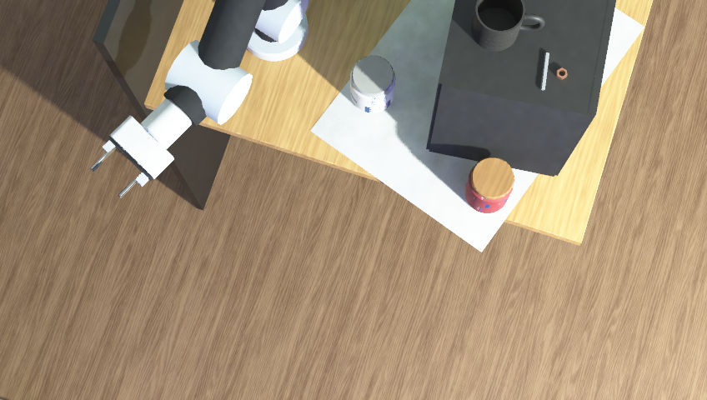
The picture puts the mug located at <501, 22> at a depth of 2.0 meters.
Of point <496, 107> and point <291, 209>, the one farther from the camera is point <291, 209>.
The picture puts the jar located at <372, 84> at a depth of 2.3 meters.
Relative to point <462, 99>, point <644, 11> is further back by 0.4 meters.
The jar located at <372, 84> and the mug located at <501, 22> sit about 0.4 meters from each other.
